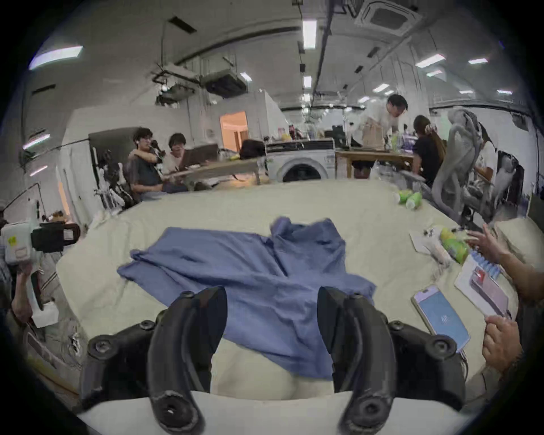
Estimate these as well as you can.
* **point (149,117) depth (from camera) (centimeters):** 349.5
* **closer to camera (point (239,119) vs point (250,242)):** point (250,242)
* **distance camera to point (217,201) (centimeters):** 84.7
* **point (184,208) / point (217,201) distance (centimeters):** 18.6
